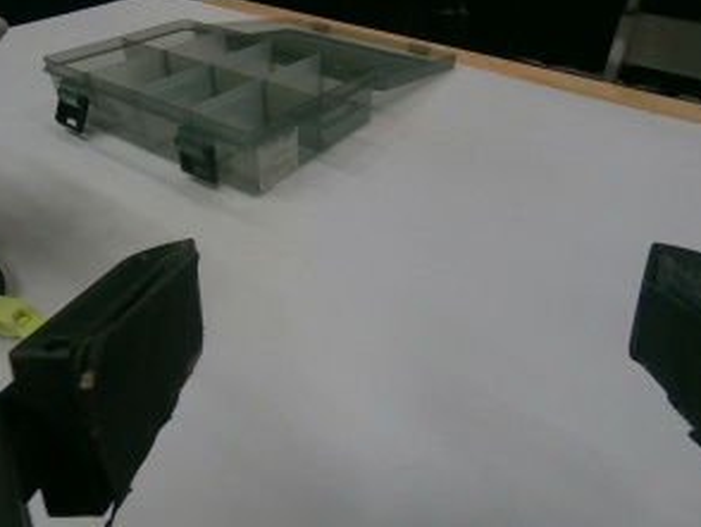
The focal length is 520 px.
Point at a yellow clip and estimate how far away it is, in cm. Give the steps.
Pixel: (5, 315)
Edge pixels: (0, 335), (6, 297)
Size in the image = √((6 − 0)² + (335 − 297)²) = 38 px
True size ≈ 1.5 cm
Depth = focal length × true size / size in the image = 520 × 1.5 / 38 = 20.5 cm
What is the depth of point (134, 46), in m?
0.390
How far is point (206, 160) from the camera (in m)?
0.292
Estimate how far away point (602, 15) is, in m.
1.559
